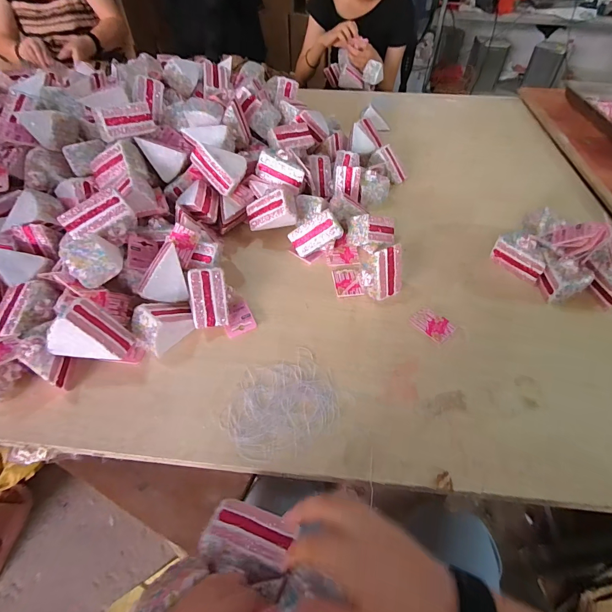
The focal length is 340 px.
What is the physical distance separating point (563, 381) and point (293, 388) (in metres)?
0.358

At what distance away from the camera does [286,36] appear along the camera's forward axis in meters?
1.905

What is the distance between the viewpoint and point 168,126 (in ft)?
2.110

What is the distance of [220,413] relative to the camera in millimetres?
441

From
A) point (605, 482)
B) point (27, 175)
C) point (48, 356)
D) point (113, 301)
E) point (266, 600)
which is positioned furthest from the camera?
point (27, 175)

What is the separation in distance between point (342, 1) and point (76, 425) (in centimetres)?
154.1

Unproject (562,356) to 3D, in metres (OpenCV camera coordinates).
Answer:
(0.355, 0.069, 0.450)

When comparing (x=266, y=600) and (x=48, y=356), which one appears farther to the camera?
(x=48, y=356)

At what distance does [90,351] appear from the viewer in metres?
0.433

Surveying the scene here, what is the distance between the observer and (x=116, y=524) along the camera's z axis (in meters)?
0.971

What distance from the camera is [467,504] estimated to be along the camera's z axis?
398 mm

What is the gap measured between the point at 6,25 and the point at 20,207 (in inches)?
46.83

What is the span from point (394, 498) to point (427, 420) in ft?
1.119

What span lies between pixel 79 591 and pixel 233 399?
860 mm

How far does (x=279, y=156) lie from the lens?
1.965 feet

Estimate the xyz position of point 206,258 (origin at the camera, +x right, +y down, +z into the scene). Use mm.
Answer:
(-152, -75, 524)

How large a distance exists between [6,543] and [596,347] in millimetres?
1378

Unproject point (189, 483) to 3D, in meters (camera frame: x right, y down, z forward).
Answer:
(-0.206, 0.314, 0.630)

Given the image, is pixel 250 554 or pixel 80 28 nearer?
pixel 250 554

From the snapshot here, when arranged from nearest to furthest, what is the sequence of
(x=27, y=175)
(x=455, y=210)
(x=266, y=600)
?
(x=266, y=600) < (x=27, y=175) < (x=455, y=210)

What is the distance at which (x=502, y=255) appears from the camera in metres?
0.567

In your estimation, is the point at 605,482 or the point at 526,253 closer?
the point at 605,482

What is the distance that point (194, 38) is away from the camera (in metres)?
1.446
